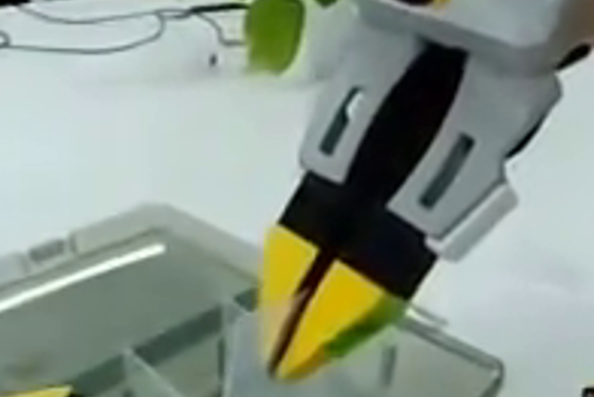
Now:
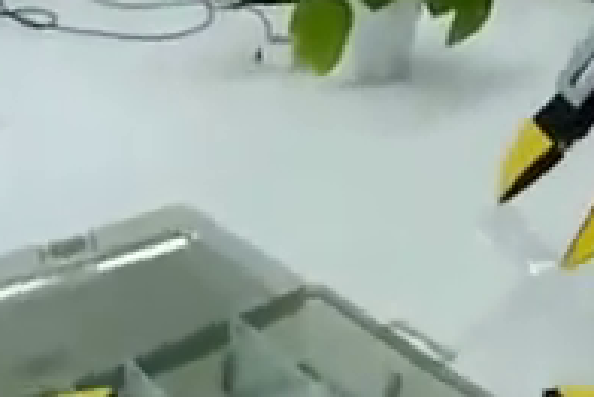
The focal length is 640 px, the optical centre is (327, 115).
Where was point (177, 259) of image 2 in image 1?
[161, 258]
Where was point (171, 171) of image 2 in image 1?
[140, 174]
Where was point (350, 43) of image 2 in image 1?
[303, 41]
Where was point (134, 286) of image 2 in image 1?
[120, 282]
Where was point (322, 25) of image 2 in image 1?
[275, 26]
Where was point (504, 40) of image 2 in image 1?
hidden
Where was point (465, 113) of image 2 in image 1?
hidden
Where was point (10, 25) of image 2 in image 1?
out of view
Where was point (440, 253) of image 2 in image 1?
hidden
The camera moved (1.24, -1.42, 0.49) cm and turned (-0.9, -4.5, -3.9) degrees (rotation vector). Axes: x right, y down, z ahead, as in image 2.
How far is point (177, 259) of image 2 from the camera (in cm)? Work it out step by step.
In image 1: (161, 258)
Lens distortion: too large to triangulate
Depth ~ 33.8 cm
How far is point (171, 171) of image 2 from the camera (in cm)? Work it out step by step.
In image 1: (140, 174)
Lens distortion: too large to triangulate
Depth ~ 49.6 cm
